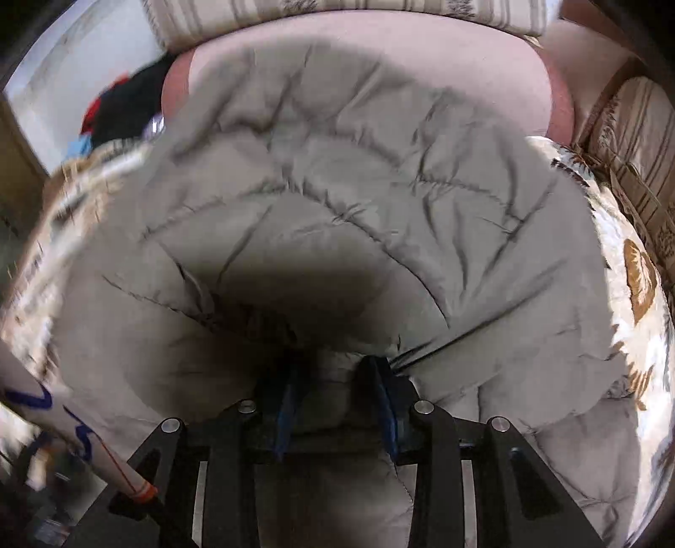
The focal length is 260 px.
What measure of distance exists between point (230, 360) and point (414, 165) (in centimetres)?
15.6

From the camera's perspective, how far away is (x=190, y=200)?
12.5 centimetres

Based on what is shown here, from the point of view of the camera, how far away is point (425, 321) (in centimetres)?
11.9

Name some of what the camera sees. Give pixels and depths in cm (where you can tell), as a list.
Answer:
- jacket (337, 189): 13.5 cm
- white pole (63, 425)

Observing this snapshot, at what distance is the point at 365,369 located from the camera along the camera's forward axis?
107 mm

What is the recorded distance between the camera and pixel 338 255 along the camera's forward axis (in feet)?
0.40

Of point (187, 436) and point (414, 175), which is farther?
point (414, 175)

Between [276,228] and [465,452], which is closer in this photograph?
[465,452]

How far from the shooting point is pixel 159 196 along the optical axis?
0.12m

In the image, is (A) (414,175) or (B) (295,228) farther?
(A) (414,175)

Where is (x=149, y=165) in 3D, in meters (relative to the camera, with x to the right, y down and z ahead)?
(-0.124, -0.084, 0.127)

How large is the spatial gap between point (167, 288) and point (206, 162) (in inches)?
3.00

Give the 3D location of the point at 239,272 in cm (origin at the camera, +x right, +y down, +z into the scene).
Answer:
(-4.6, -0.9, 12.0)

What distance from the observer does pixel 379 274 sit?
4.73 inches

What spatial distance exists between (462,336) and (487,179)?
11.1 centimetres

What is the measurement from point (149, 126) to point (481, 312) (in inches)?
24.98

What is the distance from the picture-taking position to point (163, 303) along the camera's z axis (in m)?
0.12

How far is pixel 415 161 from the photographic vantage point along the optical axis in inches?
5.84
